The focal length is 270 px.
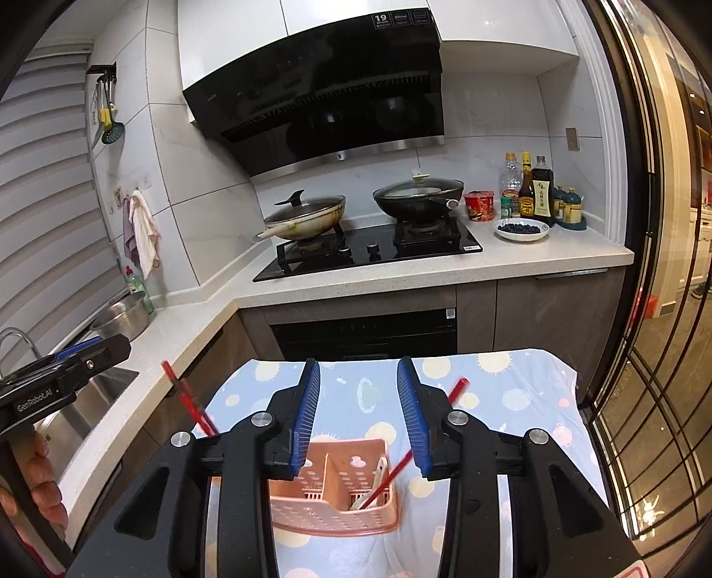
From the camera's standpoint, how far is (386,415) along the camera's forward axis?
40.9cm

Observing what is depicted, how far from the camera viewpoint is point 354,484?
0.273 m

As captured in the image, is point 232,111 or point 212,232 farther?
point 212,232

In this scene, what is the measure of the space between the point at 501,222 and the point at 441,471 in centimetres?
95.9

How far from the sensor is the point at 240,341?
2.796 ft

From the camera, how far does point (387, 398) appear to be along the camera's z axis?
0.437m

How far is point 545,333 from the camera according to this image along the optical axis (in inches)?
28.77

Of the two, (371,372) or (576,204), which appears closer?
(371,372)

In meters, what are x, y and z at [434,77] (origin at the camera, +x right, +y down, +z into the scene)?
(0.252, -0.726, 0.661)

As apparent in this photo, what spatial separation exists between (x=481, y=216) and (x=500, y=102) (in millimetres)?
560

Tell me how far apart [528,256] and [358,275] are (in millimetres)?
490

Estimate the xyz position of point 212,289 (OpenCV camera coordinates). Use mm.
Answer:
(-522, -35, 892)

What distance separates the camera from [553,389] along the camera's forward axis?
1.174 ft

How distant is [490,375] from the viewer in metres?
0.425

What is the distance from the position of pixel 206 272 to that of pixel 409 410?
0.980 metres

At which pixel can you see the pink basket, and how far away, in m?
[334, 512], 0.195 m

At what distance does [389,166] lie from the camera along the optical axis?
3.596 ft

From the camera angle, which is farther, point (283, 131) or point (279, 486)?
point (283, 131)
